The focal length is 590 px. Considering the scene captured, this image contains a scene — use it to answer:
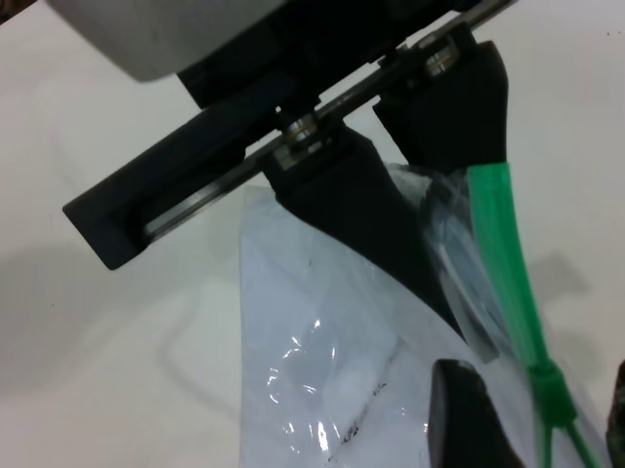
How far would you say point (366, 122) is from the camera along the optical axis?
0.406 m

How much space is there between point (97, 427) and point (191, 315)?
85 mm

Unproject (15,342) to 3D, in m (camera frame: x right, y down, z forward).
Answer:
(-0.199, 0.071, 0.408)

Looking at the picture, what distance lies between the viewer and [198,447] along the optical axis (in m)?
0.333

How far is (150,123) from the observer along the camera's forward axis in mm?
474

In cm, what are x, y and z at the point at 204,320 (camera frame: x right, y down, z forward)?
(-6.4, 5.1, 37.2)

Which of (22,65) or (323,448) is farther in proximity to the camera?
(22,65)

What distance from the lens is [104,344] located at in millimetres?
386

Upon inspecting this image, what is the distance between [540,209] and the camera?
1.118 feet

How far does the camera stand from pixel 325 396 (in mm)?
325

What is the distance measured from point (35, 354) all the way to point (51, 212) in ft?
0.382

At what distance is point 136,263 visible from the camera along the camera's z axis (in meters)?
0.410

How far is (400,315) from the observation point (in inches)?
12.67

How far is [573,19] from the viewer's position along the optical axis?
1.311 ft

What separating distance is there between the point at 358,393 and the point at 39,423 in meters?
0.203

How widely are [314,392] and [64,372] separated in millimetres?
169

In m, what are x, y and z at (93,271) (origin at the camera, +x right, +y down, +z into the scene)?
(-0.150, 0.023, 0.418)

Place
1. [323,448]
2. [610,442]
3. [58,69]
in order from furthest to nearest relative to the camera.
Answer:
1. [58,69]
2. [323,448]
3. [610,442]

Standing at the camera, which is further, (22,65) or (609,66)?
(22,65)

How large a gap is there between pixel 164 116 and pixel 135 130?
0.086 feet

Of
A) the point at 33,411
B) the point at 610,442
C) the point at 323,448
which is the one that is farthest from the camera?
the point at 33,411

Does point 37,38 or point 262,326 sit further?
point 37,38

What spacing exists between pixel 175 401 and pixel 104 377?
0.054 metres
